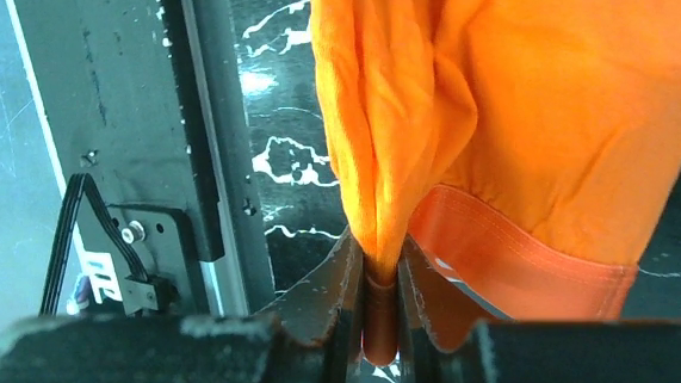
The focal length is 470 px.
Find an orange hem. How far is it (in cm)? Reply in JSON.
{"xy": [472, 245], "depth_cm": 17.6}
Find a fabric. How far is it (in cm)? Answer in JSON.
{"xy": [518, 45], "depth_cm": 15.7}
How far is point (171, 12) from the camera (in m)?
0.239
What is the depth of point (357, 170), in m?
0.119
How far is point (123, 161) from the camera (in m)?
0.276
